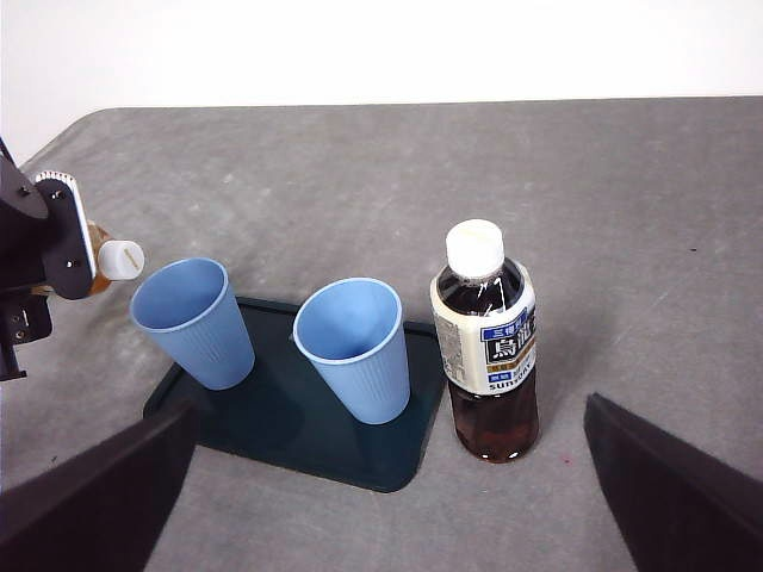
wrist image vertical delta from the gripper axis to the tray seen at (287, 417) - 20.8 centimeters down
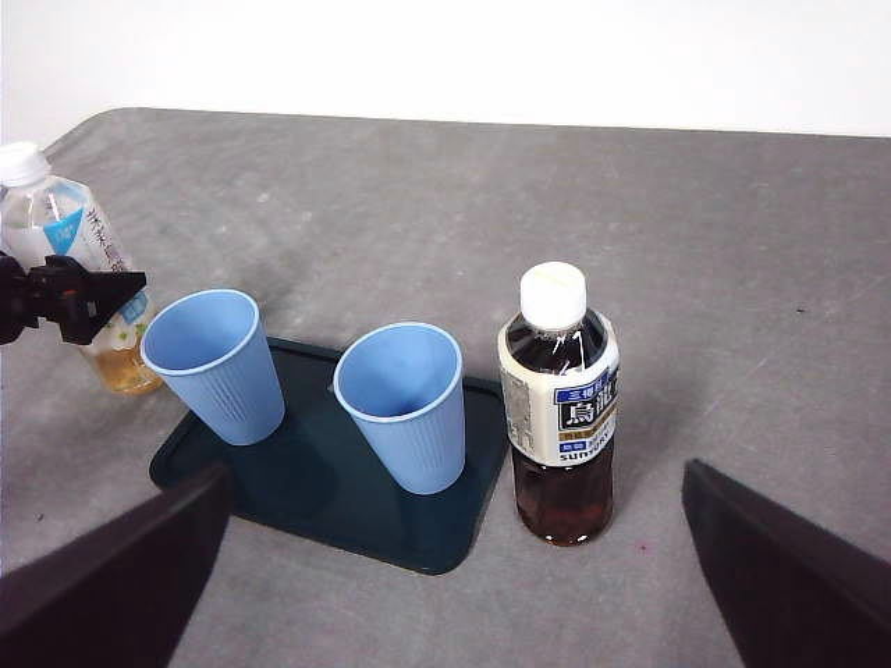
wrist image vertical delta from the gripper axis to the tray seen at (446, 537) - 21.3 centimeters down
